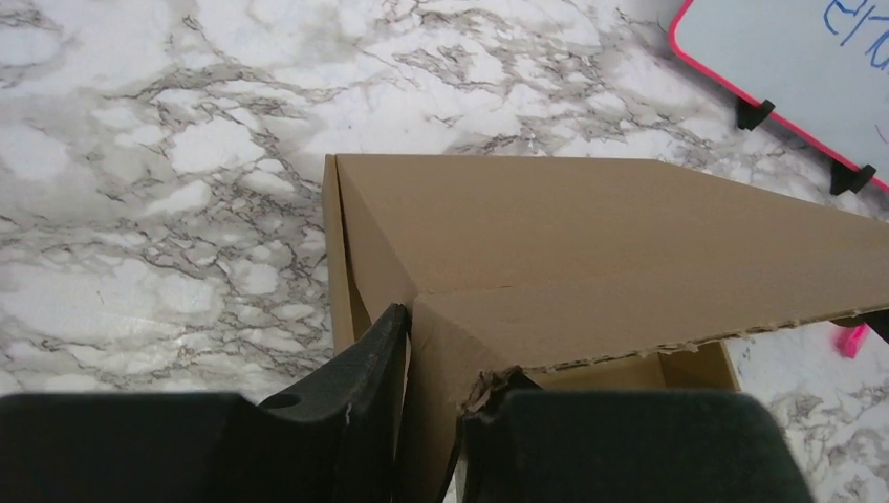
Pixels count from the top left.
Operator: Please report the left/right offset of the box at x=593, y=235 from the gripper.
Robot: The left/right displacement of the box relative to the tool tip is 6.8 cm right.
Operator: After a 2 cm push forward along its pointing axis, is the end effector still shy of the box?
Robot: yes
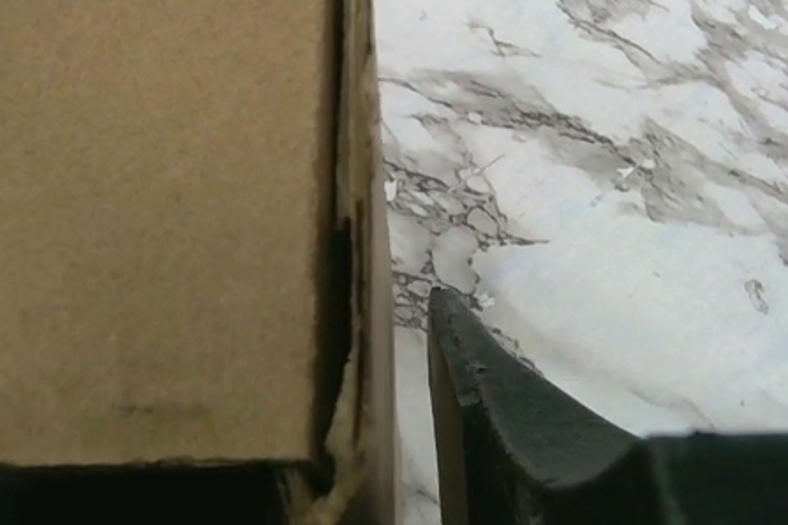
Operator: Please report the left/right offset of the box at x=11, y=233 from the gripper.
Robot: The left/right displacement of the box at x=11, y=233 relative to the tool tip is 2.3 cm left.
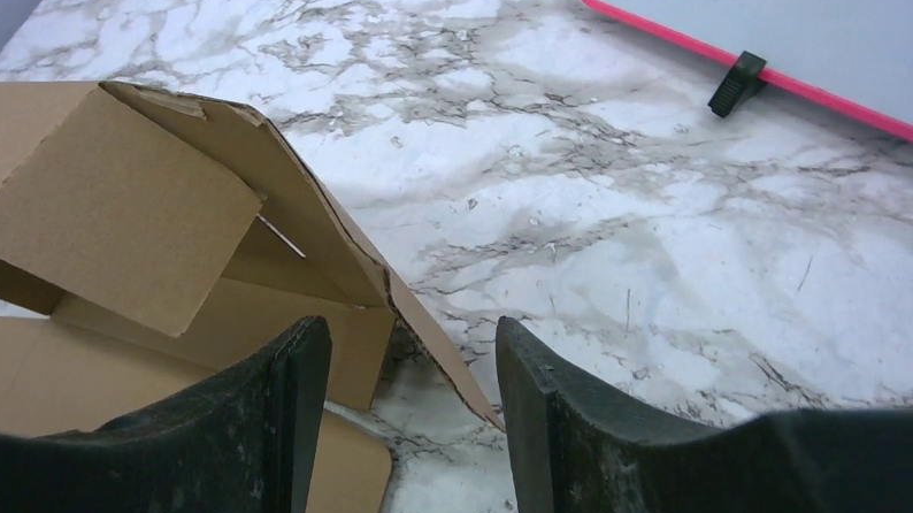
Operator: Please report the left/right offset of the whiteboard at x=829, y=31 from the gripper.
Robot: The left/right displacement of the whiteboard relative to the tool tip is 20.1 cm right.
